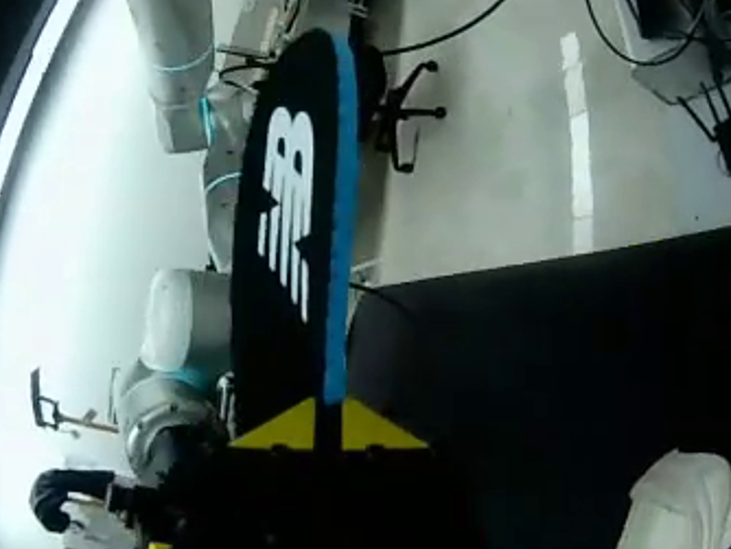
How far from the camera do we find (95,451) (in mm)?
2535

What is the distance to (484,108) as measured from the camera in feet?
6.412

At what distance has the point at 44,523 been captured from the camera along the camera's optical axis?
70.13 inches

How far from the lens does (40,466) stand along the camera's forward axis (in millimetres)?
2361

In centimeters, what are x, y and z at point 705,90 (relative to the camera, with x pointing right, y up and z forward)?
(81.5, 40.2, 80.0)

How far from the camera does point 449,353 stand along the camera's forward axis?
666mm

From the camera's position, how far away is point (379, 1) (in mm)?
3363

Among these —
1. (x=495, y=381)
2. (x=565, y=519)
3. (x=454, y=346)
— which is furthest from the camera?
(x=454, y=346)

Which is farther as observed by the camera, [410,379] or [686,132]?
[686,132]

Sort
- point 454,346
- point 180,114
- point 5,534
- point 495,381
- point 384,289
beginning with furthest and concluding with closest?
1. point 5,534
2. point 384,289
3. point 454,346
4. point 495,381
5. point 180,114

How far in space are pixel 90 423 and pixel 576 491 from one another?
7.467ft

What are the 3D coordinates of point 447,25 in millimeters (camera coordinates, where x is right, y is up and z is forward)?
(498, 1409, 2335)

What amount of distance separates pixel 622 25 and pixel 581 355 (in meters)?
0.880

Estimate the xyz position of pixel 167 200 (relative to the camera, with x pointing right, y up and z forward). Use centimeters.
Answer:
(-132.0, 48.8, 285.5)

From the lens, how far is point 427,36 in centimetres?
253.3

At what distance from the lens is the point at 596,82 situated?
134.9 cm

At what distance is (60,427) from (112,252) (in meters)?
1.216

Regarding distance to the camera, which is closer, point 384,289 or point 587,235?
point 384,289

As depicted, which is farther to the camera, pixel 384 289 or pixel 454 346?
pixel 384 289

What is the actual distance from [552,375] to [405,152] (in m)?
2.272

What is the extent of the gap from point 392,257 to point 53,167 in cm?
233.0

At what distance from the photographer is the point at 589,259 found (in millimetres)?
456

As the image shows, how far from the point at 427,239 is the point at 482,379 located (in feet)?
5.565
